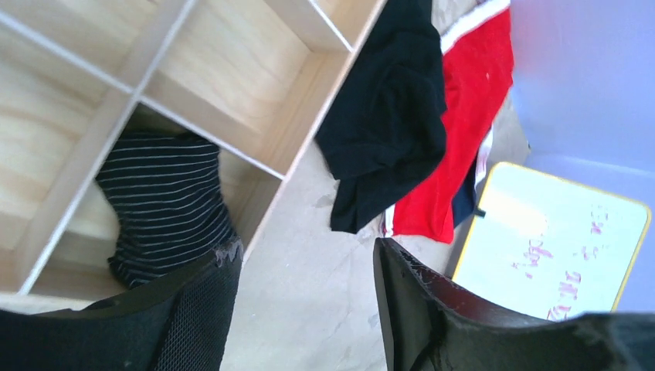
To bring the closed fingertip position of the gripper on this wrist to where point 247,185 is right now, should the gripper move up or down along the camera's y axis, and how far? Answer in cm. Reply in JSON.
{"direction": "up", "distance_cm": 2.8}

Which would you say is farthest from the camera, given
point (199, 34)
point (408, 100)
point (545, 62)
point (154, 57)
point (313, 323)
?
point (545, 62)

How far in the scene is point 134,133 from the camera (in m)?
0.183

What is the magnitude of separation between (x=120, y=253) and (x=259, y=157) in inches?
4.59

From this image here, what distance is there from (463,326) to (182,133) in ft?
0.665

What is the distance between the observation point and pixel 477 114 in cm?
47.0

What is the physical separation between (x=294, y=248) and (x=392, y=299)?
8.57 inches

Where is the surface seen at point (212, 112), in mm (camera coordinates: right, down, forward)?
(-85, -54, 236)

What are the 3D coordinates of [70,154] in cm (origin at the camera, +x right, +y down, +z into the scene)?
(-14.8, -1.9, 18.6)

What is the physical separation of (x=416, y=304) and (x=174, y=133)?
18.9 centimetres

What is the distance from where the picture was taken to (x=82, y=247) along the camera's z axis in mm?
203

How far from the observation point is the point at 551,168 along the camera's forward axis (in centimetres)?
74.2

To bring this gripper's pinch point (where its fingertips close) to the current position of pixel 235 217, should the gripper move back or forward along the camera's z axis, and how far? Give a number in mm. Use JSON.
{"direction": "forward", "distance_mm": 107}

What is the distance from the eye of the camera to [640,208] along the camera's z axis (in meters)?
0.560

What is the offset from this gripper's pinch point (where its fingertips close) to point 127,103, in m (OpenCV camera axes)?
(-0.092, -0.066, 0.012)

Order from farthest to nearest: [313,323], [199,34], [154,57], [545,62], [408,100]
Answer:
[545,62], [313,323], [408,100], [199,34], [154,57]

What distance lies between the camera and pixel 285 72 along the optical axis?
0.873 feet

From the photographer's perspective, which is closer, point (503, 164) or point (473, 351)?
point (473, 351)

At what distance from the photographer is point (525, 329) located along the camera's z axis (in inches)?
1.69

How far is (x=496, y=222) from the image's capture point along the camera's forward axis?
592 mm

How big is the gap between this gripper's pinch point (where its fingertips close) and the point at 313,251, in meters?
0.214

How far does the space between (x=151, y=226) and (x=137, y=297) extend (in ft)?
0.404

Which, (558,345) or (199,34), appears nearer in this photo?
(558,345)

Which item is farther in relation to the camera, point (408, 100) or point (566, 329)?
point (408, 100)

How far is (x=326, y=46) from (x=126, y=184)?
172mm

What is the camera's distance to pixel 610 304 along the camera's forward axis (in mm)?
572

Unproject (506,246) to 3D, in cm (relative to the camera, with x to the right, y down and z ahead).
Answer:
(31.2, 10.4, 59.2)
